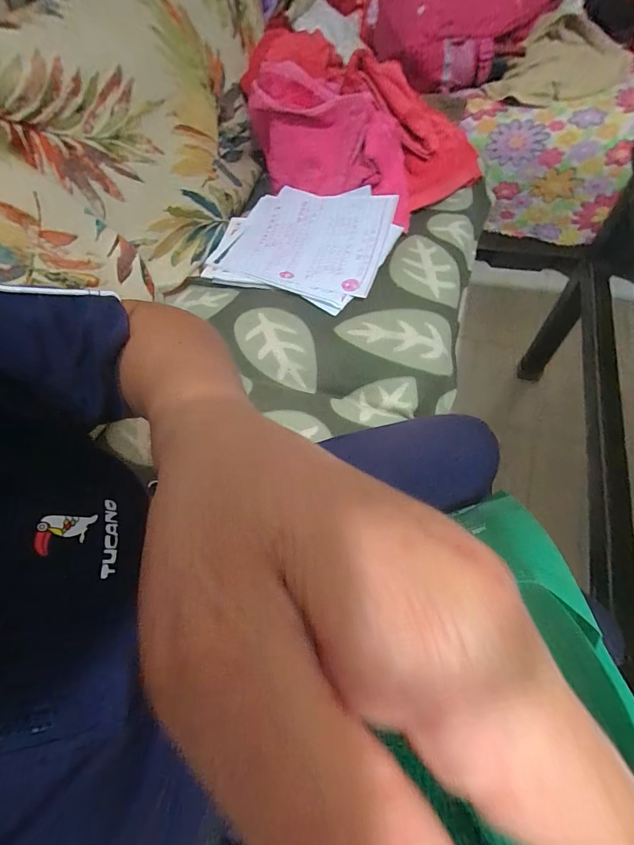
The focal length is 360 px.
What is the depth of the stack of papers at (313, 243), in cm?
68.2
